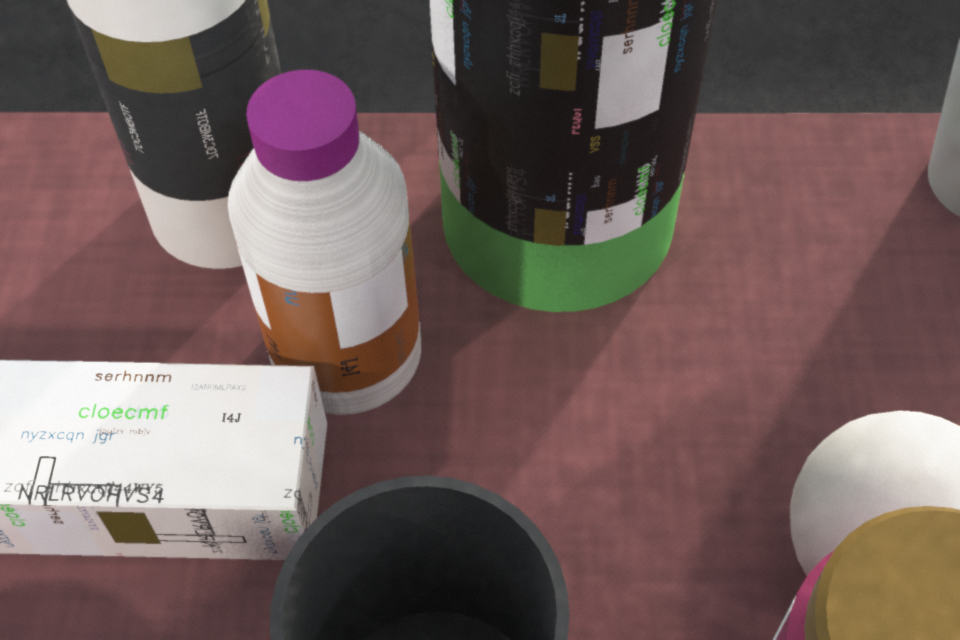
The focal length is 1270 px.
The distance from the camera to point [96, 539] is 40 centimetres.
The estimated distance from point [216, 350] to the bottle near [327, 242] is 11 centimetres.
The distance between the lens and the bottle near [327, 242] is 36 centimetres.
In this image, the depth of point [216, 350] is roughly 45 centimetres.
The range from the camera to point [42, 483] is 38 centimetres.
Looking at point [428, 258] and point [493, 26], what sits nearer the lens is point [493, 26].
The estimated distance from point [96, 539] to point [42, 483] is 3 centimetres.
